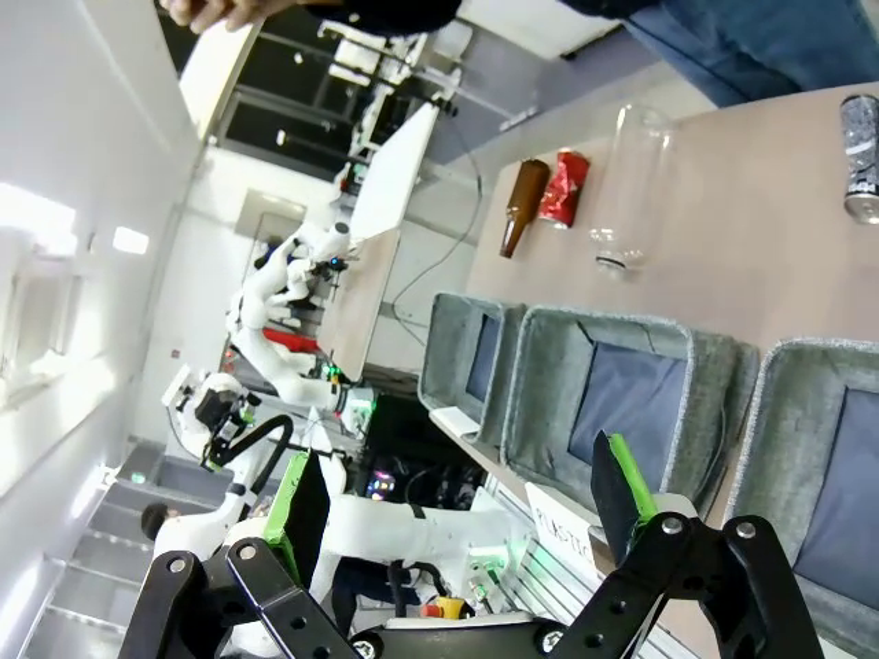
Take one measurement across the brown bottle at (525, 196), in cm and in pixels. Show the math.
Actual span ≈ 19.6 cm
Opposite edges: (505, 257), (538, 161)
Apparent span = √((538 − 505)² + (257 − 161)²) = 102 px
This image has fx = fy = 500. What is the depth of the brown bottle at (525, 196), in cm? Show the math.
Depth = focal length × actual span / apparent span = 500 × 19.6 / 102 = 96.1 cm
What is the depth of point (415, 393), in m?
2.13
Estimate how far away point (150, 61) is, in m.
2.77
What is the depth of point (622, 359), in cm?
60.5
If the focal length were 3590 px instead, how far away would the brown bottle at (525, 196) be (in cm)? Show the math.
Depth = focal length × actual span / apparent span = 3590 × 19.6 / 102 = 689.8 cm
